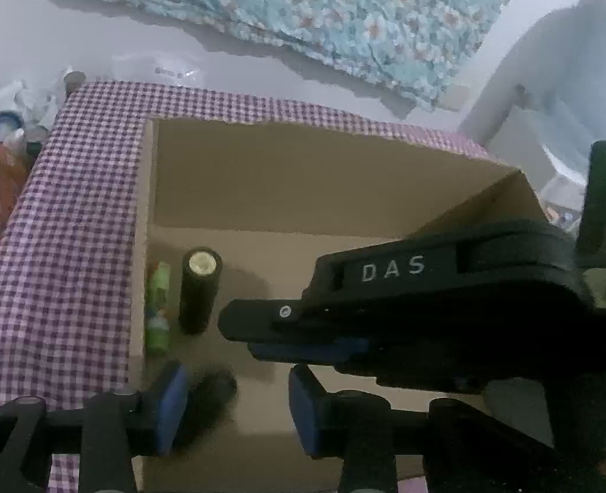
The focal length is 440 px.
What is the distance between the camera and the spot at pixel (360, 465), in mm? 72 millimetres
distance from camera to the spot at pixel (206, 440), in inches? 9.8 inches
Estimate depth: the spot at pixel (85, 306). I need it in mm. 279 millimetres
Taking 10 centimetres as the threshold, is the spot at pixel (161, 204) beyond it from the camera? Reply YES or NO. YES
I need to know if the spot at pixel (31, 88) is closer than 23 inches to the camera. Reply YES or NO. NO
